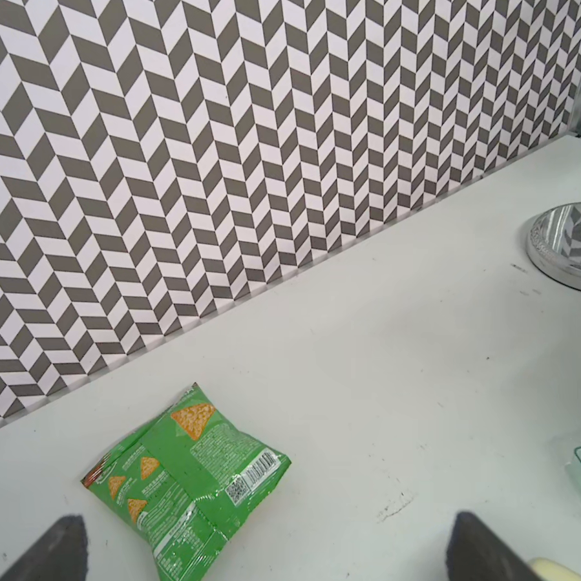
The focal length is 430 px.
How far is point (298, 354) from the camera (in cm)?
48.0
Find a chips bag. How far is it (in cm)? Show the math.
Position in the image: (187, 477)
Endpoints: (118, 443), (232, 534)
Apparent size = √((232 − 118)² + (534 − 443)²) = 146 px
True size ≈ 12.9 cm
Distance from the camera = focal length × true size ÷ apparent size = 430 × 12.9 ÷ 146 = 38.0 cm
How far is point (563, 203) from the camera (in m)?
0.587
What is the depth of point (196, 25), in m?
0.407
